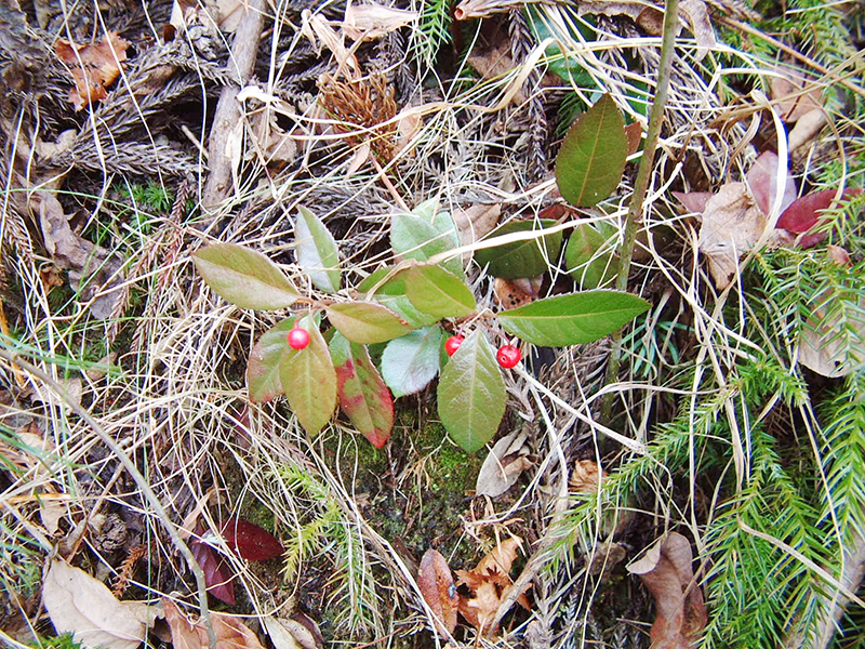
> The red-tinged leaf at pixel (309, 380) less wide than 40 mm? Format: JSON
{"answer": true}
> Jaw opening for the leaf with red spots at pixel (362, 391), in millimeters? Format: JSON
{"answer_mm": 15}
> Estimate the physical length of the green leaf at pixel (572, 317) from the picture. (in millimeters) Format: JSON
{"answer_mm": 42}
